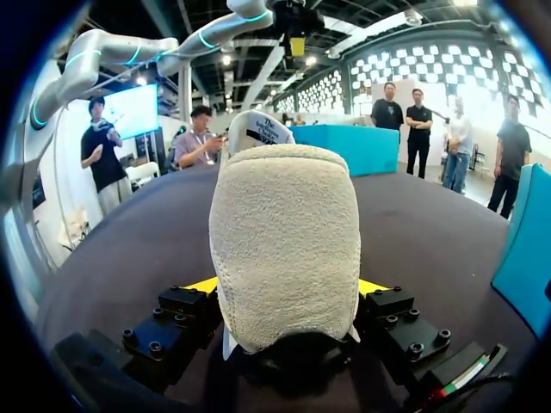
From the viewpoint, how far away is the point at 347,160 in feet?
1.430

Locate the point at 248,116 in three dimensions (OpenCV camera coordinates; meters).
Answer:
(-0.029, -0.071, 0.120)

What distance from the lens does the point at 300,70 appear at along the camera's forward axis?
4967 mm

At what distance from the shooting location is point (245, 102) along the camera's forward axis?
20.051ft

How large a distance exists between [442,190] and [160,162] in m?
5.208

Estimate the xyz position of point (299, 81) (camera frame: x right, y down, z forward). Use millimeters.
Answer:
(467, -5152, 5809)

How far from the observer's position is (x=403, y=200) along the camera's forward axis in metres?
0.310

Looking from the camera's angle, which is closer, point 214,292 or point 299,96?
point 214,292

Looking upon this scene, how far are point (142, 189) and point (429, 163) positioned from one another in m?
5.311

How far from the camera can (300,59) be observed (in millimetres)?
4320

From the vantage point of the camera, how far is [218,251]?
2.47 inches

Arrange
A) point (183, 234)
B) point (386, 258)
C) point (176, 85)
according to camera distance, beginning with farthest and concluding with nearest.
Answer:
point (176, 85), point (183, 234), point (386, 258)

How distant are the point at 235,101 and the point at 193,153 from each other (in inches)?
249.00

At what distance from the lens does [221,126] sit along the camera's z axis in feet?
19.054

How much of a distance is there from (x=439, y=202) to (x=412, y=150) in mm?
2685

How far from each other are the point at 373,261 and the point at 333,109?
6412 millimetres

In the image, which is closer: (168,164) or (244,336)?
(244,336)

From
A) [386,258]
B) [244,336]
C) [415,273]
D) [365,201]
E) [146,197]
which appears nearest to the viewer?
[244,336]

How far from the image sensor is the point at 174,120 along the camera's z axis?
13.790 feet

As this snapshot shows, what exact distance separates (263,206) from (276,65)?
6.740m

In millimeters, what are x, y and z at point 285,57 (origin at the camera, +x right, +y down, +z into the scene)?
(-61, -4853, 4159)

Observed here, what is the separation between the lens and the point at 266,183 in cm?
6.0
